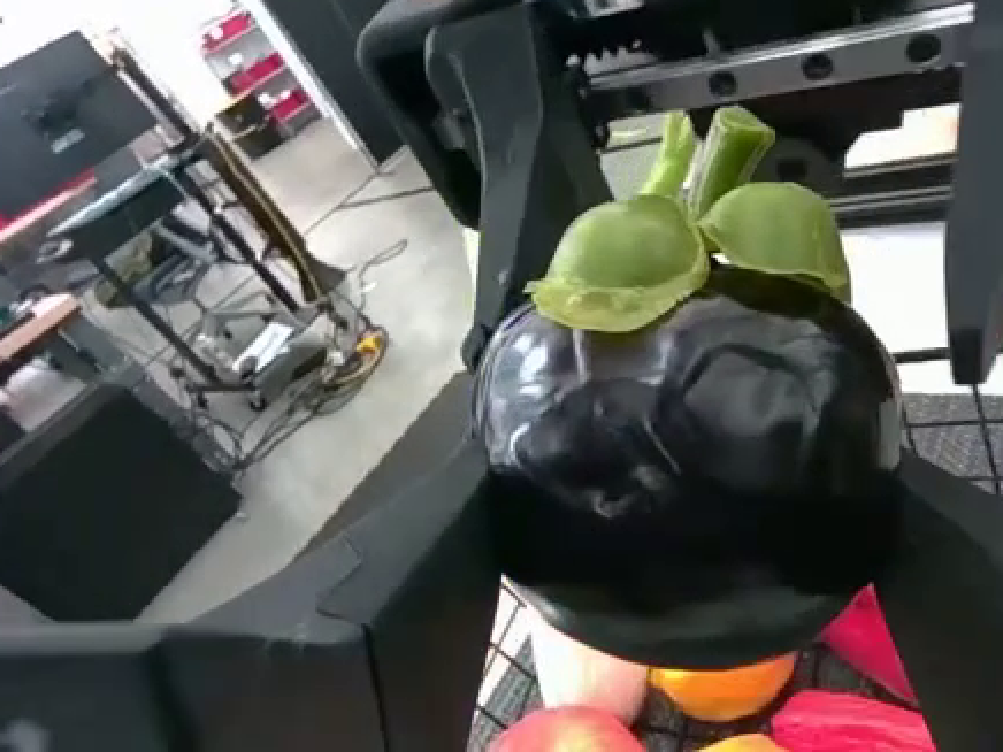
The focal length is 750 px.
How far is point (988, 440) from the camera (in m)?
0.392
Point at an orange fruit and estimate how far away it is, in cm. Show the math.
Location: (718, 695)
Edges: (670, 698), (786, 684)
Size in the image = sqrt((786 - 670)^2 + (698 - 684)^2) = 117 px
Real size: about 5.1 cm
Distance = focal length * real size / size in the image = 750 * 5.1 / 117 = 32.7 cm
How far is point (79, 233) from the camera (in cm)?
281.0
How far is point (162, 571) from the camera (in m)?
2.356
